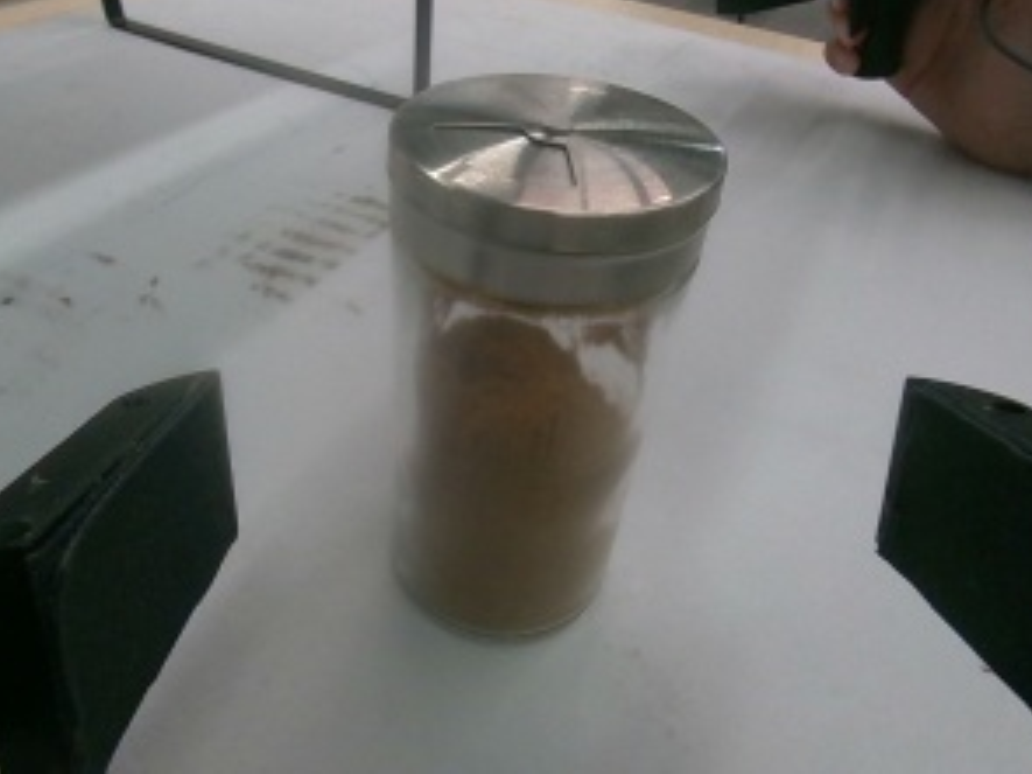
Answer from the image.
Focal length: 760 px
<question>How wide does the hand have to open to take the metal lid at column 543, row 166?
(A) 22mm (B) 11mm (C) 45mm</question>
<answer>(C) 45mm</answer>
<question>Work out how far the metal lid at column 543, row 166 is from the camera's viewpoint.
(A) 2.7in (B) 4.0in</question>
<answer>(B) 4.0in</answer>
